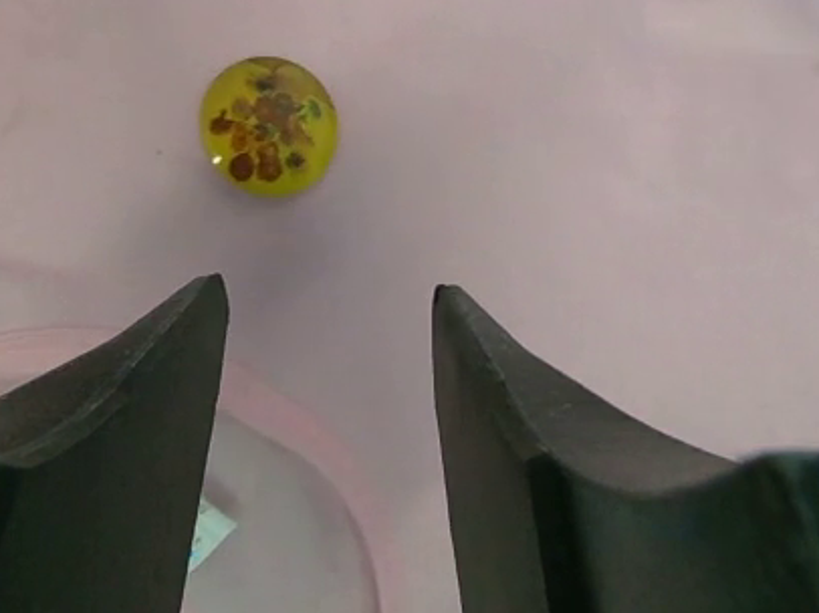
Down or up in the picture: which way must the collar go to end up at the brooch?
A) up
B) down
-> A
are my fingertips right of the brooch?
A) Yes
B) No
-> A
